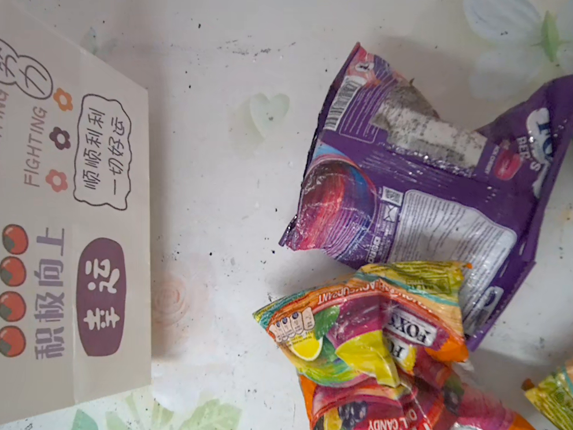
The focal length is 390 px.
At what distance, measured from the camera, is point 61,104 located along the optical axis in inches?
9.63

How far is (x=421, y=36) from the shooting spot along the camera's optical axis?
0.903 ft

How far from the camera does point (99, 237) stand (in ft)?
0.830

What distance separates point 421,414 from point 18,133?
10.06 inches

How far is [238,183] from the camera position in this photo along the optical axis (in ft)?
0.988

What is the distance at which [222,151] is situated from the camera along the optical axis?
31.2 cm

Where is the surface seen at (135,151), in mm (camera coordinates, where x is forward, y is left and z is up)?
(291, 111, 42)

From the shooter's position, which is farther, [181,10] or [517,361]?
[181,10]

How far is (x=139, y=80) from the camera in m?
0.356

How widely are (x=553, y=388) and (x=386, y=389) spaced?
0.083 metres

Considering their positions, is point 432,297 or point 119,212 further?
point 119,212

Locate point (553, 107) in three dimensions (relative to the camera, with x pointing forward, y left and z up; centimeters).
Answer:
(19.4, -13.1, 4.8)

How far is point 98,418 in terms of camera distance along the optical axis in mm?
303

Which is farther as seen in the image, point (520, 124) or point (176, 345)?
point (176, 345)

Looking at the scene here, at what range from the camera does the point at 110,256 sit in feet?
0.847

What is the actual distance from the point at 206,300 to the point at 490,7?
271 millimetres

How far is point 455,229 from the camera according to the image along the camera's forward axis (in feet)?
0.679

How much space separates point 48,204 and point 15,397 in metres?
0.099

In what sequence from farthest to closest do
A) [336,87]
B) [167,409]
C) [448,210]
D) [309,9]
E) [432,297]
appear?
[309,9] → [167,409] → [336,87] → [448,210] → [432,297]

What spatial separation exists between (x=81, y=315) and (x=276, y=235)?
0.436ft

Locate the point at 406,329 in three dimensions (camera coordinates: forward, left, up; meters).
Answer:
(0.195, -0.062, -0.056)

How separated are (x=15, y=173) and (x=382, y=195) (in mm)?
203

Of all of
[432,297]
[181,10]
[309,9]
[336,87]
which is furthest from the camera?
[181,10]
